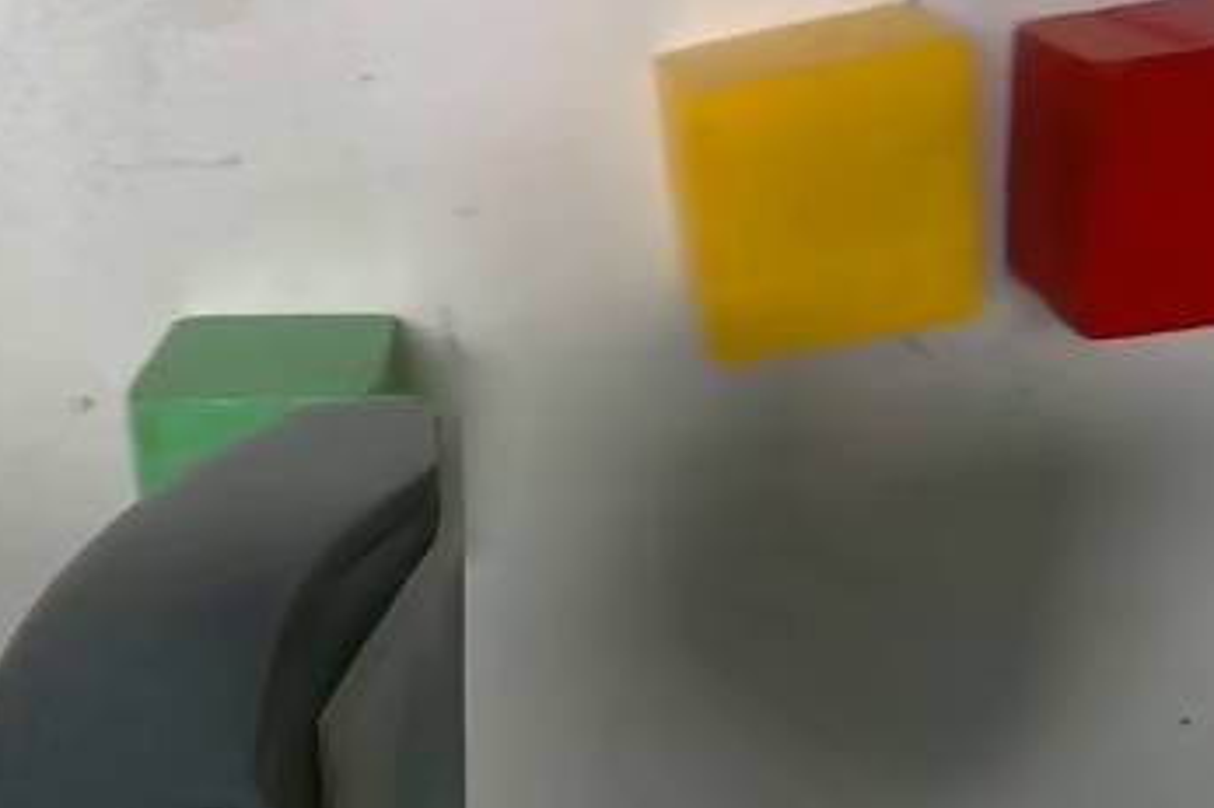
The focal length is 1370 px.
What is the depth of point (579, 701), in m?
0.288
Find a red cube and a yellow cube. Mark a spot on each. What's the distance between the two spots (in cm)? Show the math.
Red cube: pixel (1198, 173), depth ≈ 19.0 cm
Yellow cube: pixel (816, 138), depth ≈ 19.3 cm
Offset across the image ≈ 5.4 cm
Depth offset = 19.3 - 19.0 = 0.3 cm
Total distance = sqrt(offset across the image^2 + depth offset^2) = sqrt(5.4^2 + 0.3^2) = 5.4 cm
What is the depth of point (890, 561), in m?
0.267
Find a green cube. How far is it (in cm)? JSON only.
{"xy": [225, 376], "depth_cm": 22.4}
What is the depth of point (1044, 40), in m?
0.207
